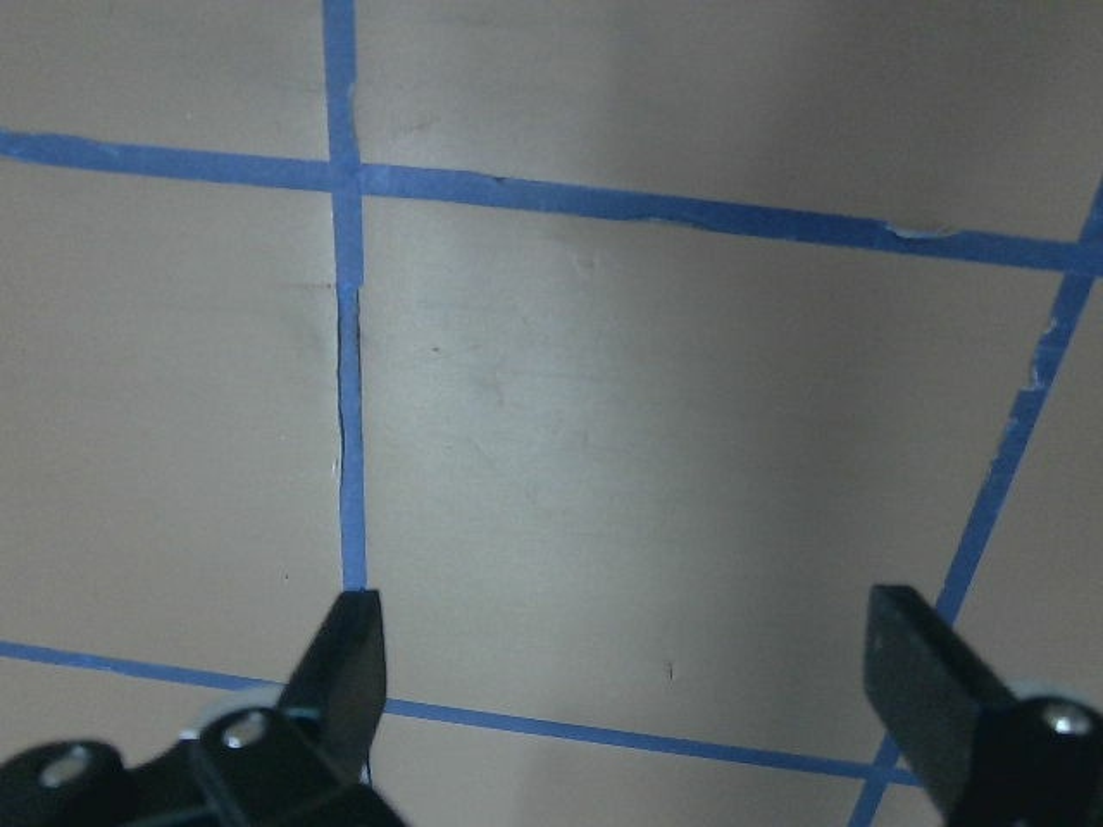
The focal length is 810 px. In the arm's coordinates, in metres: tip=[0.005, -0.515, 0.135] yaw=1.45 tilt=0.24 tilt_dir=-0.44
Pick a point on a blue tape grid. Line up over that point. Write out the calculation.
Blue tape grid: at (338, 176)
Spot straight below the gripper: (635, 356)
Offset right in the image ≈ -0.098 m
Offset up in the image ≈ 0.063 m
Image right, in the arm's axes = (cos(yaw), sin(yaw)) = (cos(1.45), sin(1.45)) = (0.121, 0.993)
Image up, in the arm's axes = (-sin(yaw), cos(yaw)) = (-0.993, 0.121)
Move = offset right × image right + offset up × image up = -0.098 × (0.121, 0.993) + 0.063 × (-0.993, 0.121) = (-0.074, -0.090) m
Target = tip + move = (0.005, -0.515) + (-0.074, -0.090) = (-0.069, -0.605) m
Distance to move = √((-0.074)² + (-0.090)²) = 0.117 m
Lined up before moving (within 0.02 m)? 0.117 ≥ 0.02, so no
